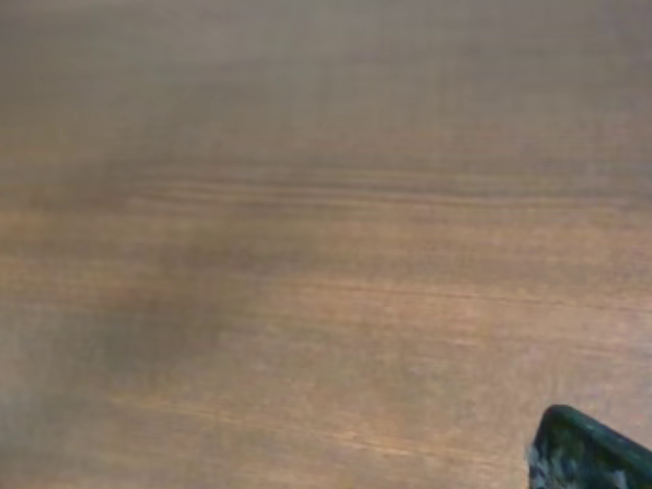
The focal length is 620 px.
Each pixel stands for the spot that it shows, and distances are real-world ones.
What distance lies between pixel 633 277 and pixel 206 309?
29.1 centimetres

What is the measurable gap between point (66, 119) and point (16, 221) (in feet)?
0.401

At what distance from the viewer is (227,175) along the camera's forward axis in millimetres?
531

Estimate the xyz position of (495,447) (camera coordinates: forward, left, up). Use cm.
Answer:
(39.9, -10.0, -12.2)

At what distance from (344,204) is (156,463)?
9.35 inches

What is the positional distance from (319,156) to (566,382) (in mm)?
247

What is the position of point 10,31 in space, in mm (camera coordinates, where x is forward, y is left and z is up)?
(695, 381, 259)

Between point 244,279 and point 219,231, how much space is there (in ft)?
0.169

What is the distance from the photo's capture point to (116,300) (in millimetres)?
490

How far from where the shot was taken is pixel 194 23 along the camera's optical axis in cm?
63.8

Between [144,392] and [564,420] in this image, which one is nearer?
[564,420]

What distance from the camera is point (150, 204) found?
53.2 cm

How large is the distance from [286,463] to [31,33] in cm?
57.6

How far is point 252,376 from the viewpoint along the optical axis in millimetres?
442

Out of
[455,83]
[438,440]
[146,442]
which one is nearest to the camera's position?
[438,440]

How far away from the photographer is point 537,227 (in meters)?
0.463

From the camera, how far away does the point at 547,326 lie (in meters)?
0.429

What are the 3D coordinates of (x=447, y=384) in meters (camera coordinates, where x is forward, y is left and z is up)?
(0.420, -0.076, -0.089)

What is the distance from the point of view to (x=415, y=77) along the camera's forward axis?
21.61 inches

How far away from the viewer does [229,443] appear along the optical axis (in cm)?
42.2

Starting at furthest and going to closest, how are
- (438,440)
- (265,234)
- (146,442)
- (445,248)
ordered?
(265,234) → (445,248) → (146,442) → (438,440)

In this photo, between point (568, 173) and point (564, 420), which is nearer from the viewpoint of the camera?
point (564, 420)

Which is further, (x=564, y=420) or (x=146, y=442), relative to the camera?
(x=146, y=442)
